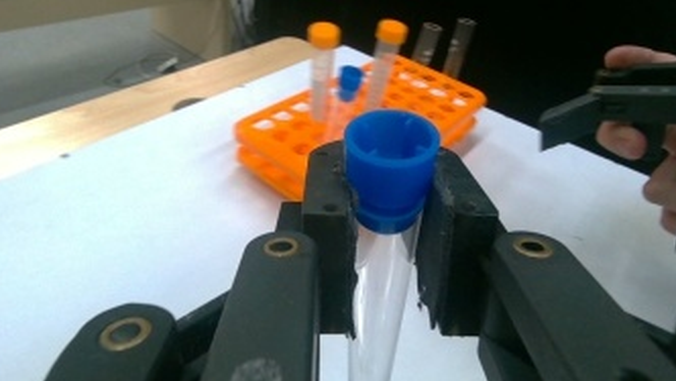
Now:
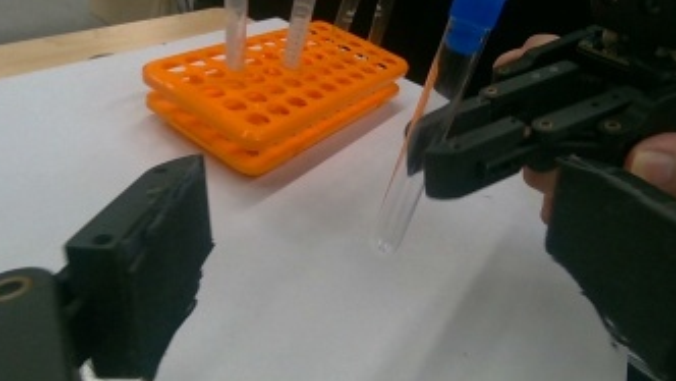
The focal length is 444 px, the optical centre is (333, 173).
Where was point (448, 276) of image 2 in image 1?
hidden
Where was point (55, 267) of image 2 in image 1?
hidden
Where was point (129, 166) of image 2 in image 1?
[227, 223]
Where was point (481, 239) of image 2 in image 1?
hidden
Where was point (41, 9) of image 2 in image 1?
[110, 30]
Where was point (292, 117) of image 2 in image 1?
hidden
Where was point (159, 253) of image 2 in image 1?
on the gripper
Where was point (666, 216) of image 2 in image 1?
on the gripper
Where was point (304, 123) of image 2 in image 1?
hidden
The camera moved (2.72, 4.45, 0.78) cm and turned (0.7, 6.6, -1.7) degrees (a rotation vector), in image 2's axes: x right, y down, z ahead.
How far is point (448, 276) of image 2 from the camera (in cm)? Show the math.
In image 1: hidden, so can't triangulate
Depth ≈ 30.1 cm
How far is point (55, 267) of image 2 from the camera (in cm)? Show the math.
In image 1: hidden, so can't triangulate
Depth ≈ 23.9 cm
